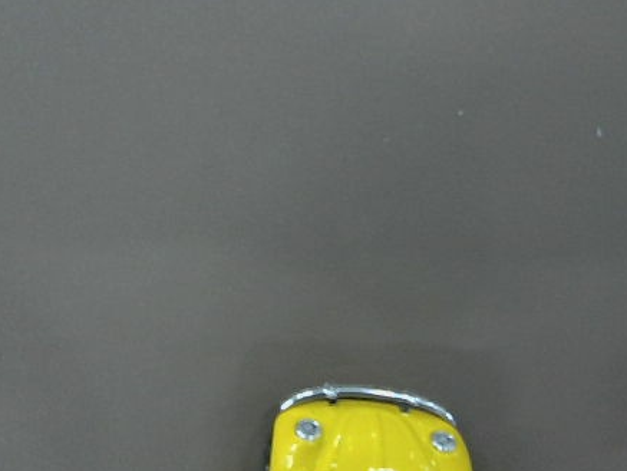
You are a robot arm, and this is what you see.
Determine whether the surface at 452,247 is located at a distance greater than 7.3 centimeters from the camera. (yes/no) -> Yes.
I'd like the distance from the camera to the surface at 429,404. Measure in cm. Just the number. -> 17.5
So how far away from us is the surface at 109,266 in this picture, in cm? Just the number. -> 16.4
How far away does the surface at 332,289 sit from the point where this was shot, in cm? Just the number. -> 17.1
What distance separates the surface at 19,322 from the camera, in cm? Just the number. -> 16.2
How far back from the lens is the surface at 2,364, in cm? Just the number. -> 16.2
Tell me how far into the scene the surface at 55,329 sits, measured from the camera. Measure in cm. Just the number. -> 16.3
